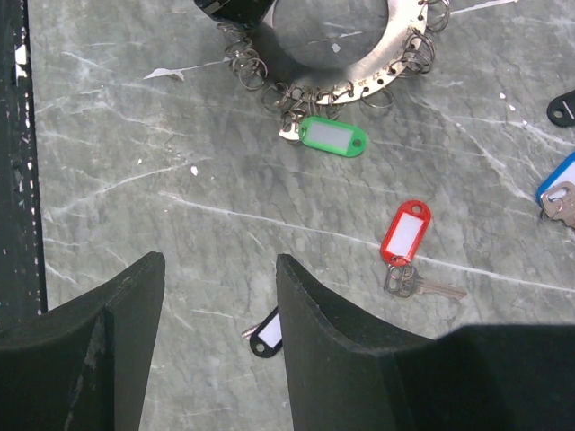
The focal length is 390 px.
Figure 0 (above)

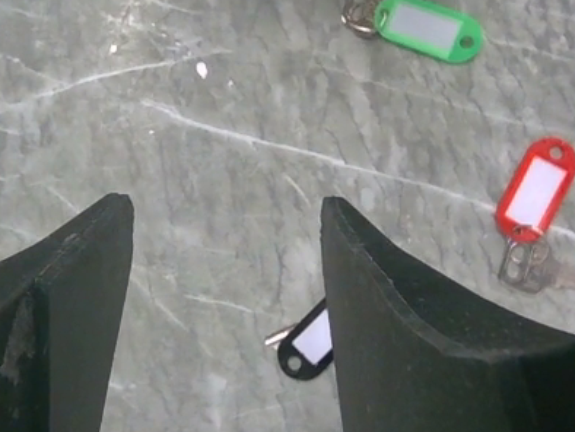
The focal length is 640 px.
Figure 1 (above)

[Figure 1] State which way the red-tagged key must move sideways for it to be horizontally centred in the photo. left
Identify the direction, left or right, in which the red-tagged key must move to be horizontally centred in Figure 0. left
